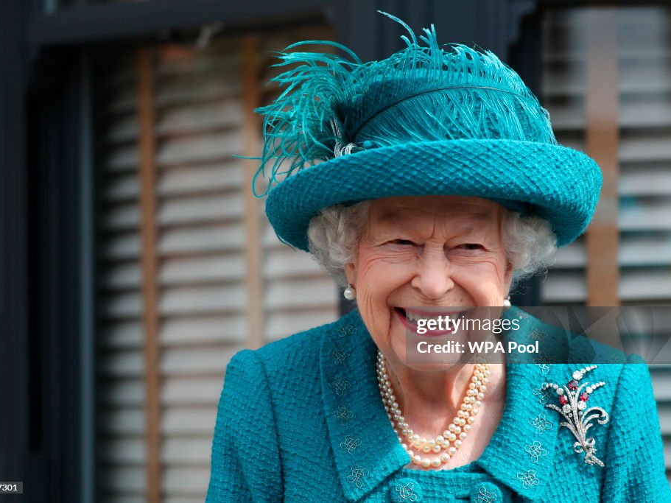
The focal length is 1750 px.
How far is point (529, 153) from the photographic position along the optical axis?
119 inches

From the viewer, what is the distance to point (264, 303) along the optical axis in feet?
19.5

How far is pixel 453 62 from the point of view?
3385 millimetres

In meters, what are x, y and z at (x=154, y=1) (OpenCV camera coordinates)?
(-0.57, -0.79, 5.55)

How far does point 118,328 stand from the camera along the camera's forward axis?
20.7ft

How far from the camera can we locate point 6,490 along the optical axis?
586 cm

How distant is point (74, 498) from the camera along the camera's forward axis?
6.10m

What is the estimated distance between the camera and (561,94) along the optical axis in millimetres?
5224

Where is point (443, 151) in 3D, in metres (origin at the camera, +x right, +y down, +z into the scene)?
(0.18, -0.17, 2.96)

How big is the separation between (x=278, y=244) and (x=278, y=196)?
7.98 ft

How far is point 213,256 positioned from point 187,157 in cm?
36

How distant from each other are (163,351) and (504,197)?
3.29 meters

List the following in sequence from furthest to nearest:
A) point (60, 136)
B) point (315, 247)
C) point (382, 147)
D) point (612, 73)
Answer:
point (60, 136) > point (612, 73) > point (315, 247) > point (382, 147)

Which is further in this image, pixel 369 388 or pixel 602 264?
pixel 602 264

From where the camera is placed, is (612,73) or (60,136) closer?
(612,73)

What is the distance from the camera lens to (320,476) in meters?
3.55

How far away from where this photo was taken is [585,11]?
16.8 feet

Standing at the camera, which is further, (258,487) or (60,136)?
(60,136)

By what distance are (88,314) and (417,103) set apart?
10.4 ft

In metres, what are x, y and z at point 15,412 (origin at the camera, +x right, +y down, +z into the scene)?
(-1.08, 0.54, 5.88)

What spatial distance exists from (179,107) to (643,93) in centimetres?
175

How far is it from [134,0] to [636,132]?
5.50 feet

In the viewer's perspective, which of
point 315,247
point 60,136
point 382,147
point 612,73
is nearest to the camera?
point 382,147
